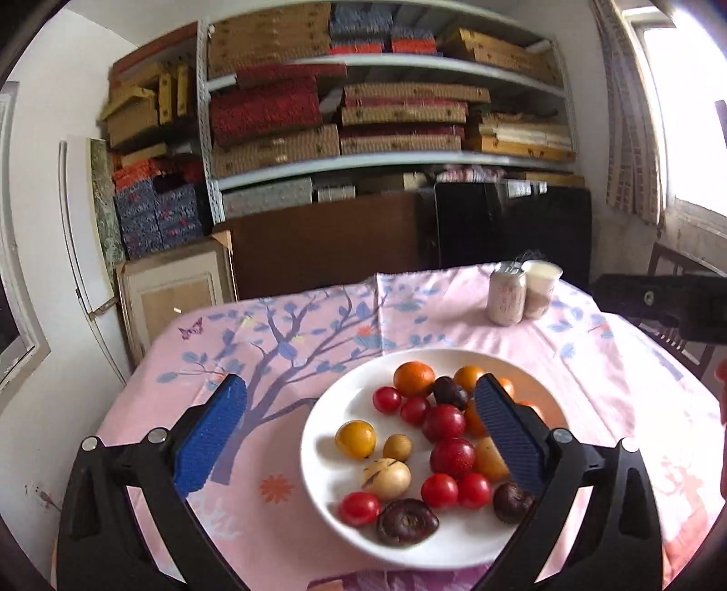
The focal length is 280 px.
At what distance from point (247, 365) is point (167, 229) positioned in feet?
3.669

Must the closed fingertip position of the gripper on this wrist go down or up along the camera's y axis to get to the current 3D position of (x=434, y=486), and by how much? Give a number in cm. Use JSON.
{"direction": "down", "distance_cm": 10.4}

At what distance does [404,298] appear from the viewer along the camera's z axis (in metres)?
0.537

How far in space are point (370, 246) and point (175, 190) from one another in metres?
0.959

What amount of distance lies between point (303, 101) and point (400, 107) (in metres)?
0.400

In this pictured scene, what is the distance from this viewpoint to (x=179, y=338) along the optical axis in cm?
46.9

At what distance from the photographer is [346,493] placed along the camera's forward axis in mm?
197

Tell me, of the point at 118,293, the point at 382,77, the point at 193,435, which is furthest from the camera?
the point at 382,77

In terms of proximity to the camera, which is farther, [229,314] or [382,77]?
[382,77]

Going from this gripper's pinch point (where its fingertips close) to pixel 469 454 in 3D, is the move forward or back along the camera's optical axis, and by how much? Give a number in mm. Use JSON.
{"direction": "forward", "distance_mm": 60}

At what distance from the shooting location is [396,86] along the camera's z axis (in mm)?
983

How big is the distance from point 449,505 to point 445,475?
2.6cm

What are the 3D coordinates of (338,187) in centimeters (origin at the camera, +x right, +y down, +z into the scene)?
(-9.1, -48.2, 114.3)

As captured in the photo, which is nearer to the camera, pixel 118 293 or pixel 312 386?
pixel 312 386

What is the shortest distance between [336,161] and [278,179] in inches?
10.28

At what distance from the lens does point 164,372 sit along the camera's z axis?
370mm

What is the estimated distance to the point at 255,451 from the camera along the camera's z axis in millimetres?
251

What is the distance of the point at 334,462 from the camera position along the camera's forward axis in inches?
8.90

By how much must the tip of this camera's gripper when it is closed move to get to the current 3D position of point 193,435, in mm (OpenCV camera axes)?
(-50, 6, -64)

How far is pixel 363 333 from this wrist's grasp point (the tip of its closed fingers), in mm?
318

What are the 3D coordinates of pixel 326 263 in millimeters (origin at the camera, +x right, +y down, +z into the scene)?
(-138, -149, 1149)

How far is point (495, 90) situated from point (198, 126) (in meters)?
1.570

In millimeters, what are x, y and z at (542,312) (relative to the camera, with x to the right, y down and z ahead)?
(314, 22, 406)

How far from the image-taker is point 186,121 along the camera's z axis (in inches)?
37.89

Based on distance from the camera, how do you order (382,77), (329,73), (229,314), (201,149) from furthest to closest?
1. (382,77)
2. (201,149)
3. (329,73)
4. (229,314)

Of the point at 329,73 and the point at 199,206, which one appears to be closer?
the point at 329,73

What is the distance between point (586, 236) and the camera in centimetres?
112.8
